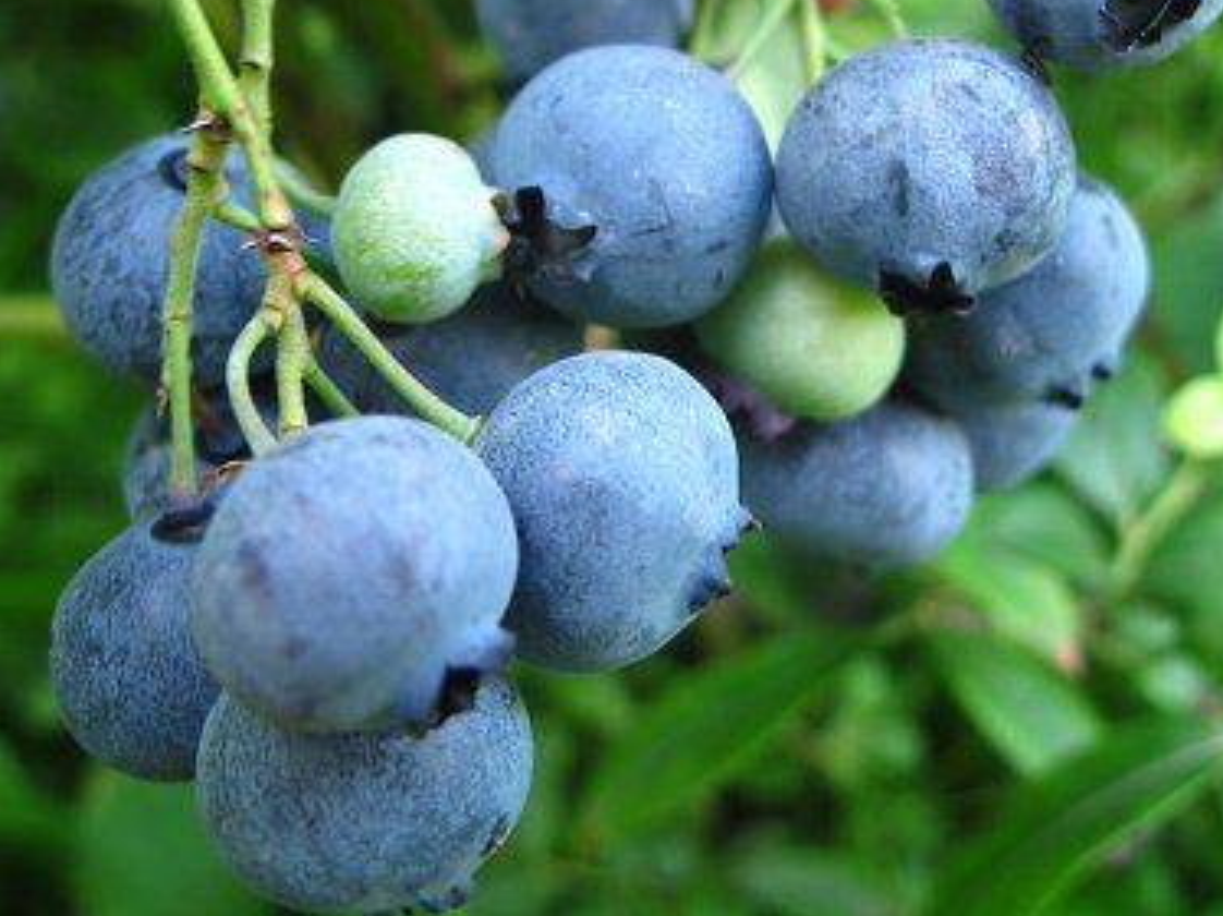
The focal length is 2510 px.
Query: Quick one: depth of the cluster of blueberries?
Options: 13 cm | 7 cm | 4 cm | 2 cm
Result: 13 cm
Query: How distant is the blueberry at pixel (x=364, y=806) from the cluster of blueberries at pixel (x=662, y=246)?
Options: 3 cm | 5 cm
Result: 3 cm
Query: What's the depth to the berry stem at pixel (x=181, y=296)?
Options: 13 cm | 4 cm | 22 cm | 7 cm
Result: 13 cm
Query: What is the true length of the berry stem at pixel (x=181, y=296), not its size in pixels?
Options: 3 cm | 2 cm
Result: 2 cm
